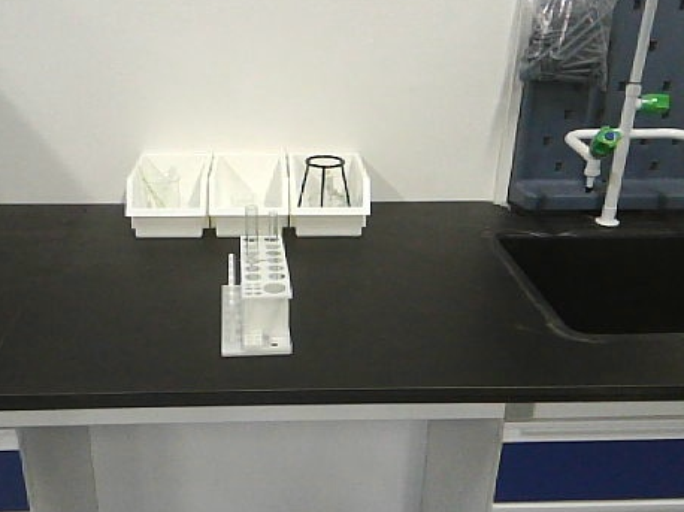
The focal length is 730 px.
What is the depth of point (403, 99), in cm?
153.5
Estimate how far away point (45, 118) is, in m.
1.557
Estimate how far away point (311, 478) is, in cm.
148.8
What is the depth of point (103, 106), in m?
1.546
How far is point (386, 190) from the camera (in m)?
1.610
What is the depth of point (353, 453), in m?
1.461
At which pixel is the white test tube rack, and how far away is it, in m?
(256, 312), 1.053 m
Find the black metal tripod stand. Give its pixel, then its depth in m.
(317, 161), 1.573 m
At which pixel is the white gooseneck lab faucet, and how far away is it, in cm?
(599, 141), 124.8 cm
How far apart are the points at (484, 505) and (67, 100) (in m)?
1.133
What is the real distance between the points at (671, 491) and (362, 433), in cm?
54.7
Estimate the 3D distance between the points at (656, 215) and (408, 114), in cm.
55.8
